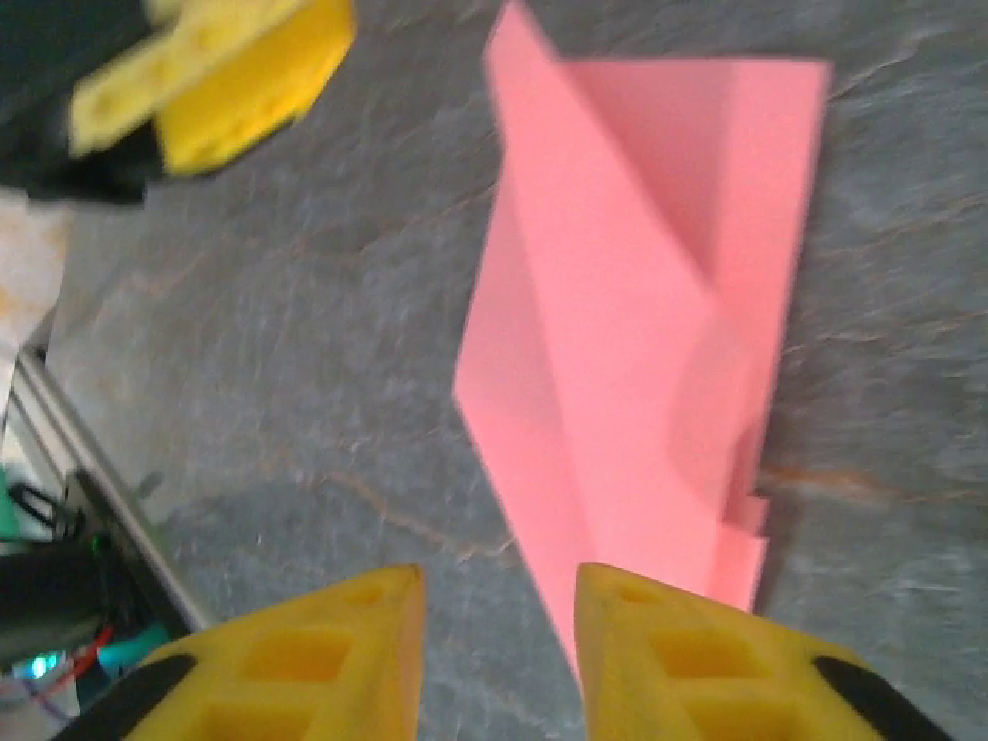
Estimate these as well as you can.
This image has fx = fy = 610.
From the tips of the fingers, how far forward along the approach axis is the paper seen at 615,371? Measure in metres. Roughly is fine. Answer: Around 0.08 metres forward.
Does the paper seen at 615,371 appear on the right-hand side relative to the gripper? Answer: yep
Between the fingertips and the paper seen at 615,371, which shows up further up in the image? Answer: In the image, the paper seen at 615,371 appears further up.
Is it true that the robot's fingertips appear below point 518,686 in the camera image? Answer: Nope.
